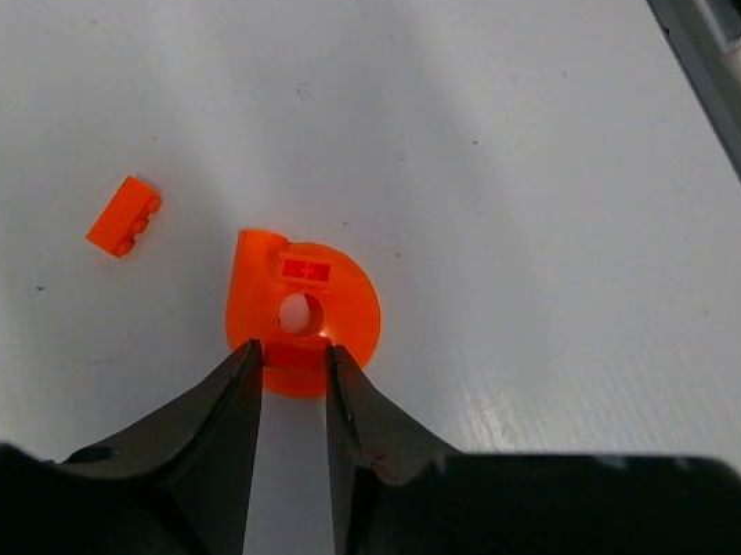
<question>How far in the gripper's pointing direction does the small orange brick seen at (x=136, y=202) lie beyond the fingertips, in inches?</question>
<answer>About 1.7 in</answer>
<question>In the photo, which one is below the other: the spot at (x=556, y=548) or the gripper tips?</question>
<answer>The spot at (x=556, y=548)</answer>
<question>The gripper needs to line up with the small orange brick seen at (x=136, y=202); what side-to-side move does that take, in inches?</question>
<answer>Left by 1.9 in</answer>
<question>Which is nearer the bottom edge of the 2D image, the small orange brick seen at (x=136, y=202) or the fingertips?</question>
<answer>The fingertips</answer>
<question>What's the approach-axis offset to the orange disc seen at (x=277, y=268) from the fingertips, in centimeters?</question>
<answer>About 2.2 cm</answer>
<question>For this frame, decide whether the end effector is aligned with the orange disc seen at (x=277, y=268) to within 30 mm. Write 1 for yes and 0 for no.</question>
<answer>1</answer>
